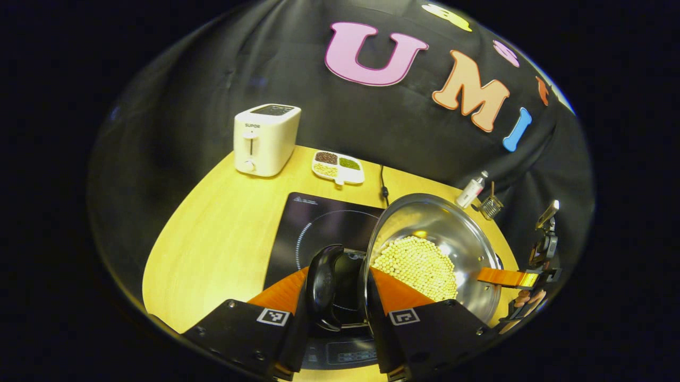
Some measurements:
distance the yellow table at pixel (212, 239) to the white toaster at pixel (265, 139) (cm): 23
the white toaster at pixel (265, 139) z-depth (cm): 30
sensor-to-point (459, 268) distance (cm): 20
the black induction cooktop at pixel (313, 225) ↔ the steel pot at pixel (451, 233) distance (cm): 23
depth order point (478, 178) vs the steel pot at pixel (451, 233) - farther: point (478, 178)
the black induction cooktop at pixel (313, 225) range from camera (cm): 25
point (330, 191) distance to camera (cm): 41
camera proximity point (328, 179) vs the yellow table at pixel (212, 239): yellow table at pixel (212, 239)
